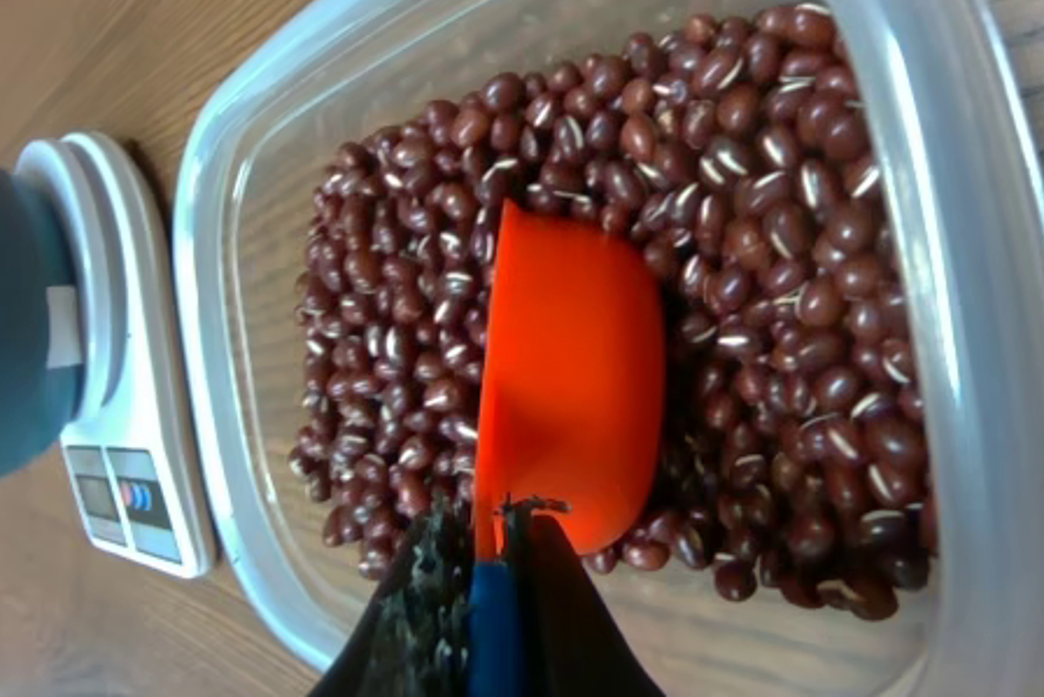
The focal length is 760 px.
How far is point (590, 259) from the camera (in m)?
0.123
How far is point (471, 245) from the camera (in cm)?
14.2
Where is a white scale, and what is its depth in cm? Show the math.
Pixel: (127, 439)
Opposite edges: (79, 133), (150, 565)
Apparent span = sqrt((150 - 79)**2 + (565 - 133)**2) = 438 px
Real span ~ 21.5 cm
Distance = focal length * real span / apparent span = 760 * 21.5 / 438 = 37.3 cm
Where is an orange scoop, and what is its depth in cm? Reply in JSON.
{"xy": [572, 383], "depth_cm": 11.5}
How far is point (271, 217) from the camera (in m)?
0.170
